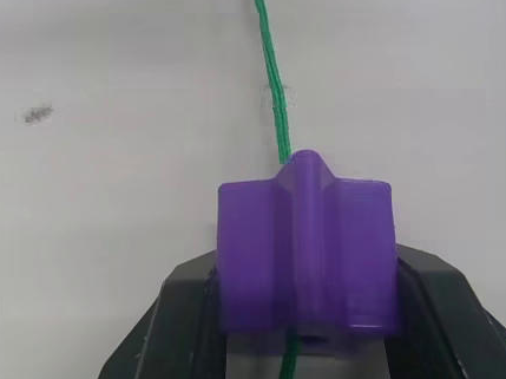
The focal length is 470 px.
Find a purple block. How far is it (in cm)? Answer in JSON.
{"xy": [308, 259], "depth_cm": 7.4}
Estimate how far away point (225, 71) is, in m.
0.123
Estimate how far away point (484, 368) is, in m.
0.060
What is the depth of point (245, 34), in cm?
12.8
